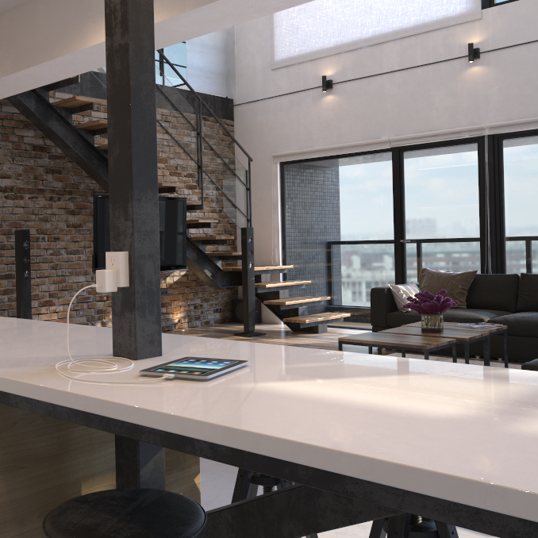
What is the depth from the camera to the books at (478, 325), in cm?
529.5
